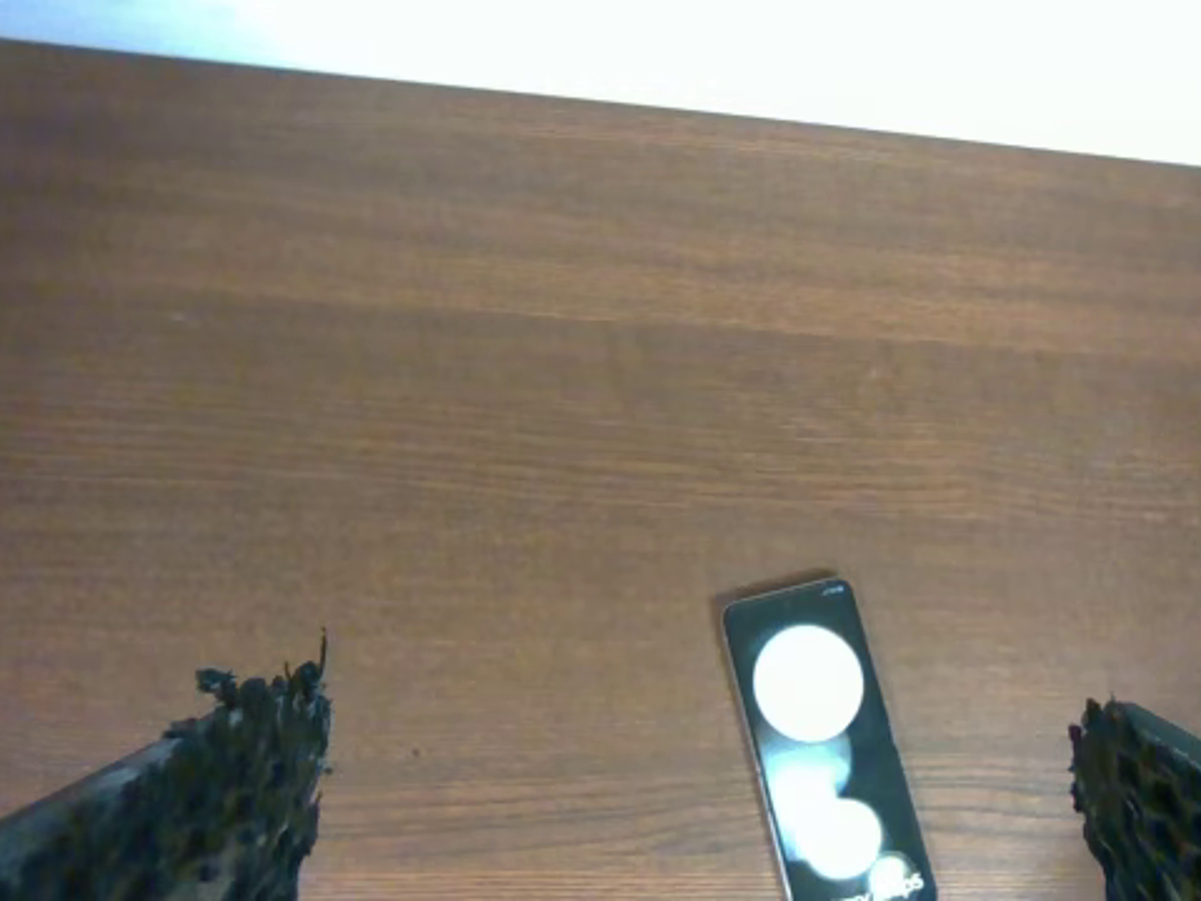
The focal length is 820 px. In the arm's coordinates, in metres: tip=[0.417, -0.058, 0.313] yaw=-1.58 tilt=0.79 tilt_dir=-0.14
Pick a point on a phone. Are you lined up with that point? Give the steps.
Phone: pixel (841, 809)
Where the gripper would land if lowered vertically: (626, 726)
Gap right in the image: about 0.106 m
Gap up in the image: about -0.039 m
Image right, in the arm's axes = (cos(yaw), sin(yaw)) = (cos(-1.58), sin(-1.58)) = (-0.009, -1.000)
Image up, in the arm's axes = (-sin(yaw), cos(yaw)) = (1.000, -0.009)
Move = gap right * image right + gap up * image up = 0.106 * (-0.009, -1.000) + (-0.039) * (1.000, -0.009) = (-0.040, -0.106) m
Goal = tip + move = (0.417, -0.058) + (-0.040, -0.106) = (0.377, -0.164) m
Distance to move = sqrt((-0.040)^2 + (-0.106)^2) = 0.113 m
Lined up (within 0.02 m)? 0.113 >= 0.02, so no
